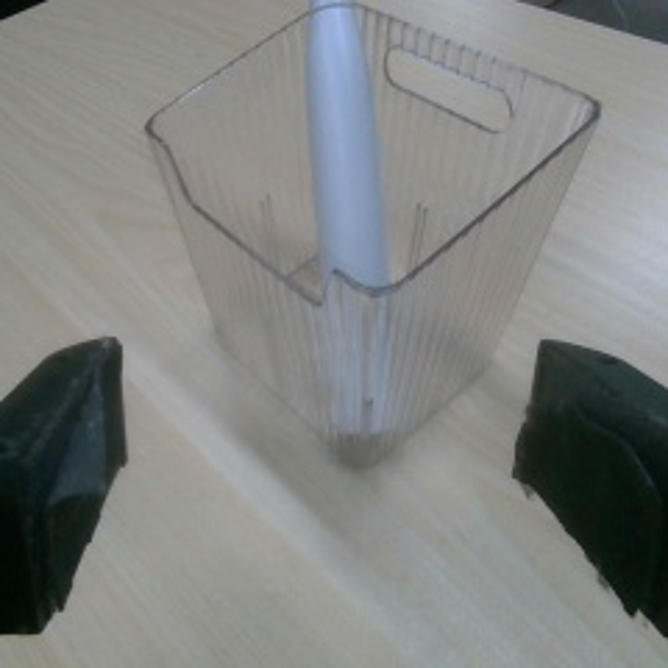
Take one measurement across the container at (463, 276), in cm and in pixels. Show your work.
Physical size ~ 13.6 cm
Edge pixels: (149, 137), (515, 299)
Apparent size = sqrt((515 - 149)**2 + (299 - 137)**2) = 400 px
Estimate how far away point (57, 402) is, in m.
0.08
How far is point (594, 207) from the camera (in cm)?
30.8
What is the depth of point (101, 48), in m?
0.46
